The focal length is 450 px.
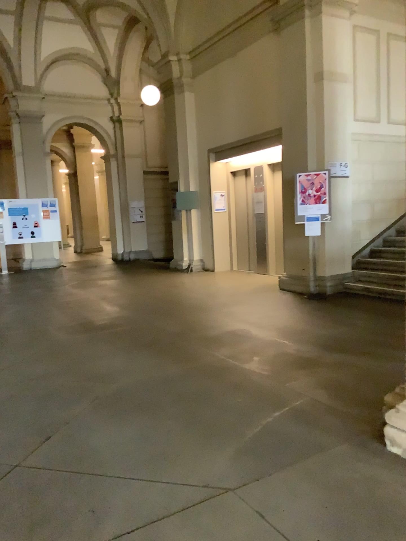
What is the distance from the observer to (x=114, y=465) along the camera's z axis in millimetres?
2307

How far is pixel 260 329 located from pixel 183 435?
2.28 meters

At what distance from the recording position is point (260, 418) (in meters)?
2.75

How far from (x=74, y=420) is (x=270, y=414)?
1.24m

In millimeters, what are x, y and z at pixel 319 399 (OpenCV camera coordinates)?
(775, 893, 2971)

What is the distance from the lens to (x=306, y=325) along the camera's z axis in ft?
15.7

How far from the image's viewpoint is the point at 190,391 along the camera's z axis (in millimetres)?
3232

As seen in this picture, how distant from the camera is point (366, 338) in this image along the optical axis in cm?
422

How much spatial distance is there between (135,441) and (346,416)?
1263 mm

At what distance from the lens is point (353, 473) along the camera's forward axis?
6.98ft

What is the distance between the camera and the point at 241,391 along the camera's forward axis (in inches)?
126

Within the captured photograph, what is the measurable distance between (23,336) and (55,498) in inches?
124

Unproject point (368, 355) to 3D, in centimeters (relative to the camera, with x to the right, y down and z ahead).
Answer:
(139, 76, 376)

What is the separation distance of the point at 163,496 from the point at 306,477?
0.67 m

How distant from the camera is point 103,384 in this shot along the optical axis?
11.2 ft

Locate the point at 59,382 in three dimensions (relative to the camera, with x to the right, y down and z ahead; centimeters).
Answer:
(-112, 92, 351)

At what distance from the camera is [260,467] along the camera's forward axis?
87.7 inches
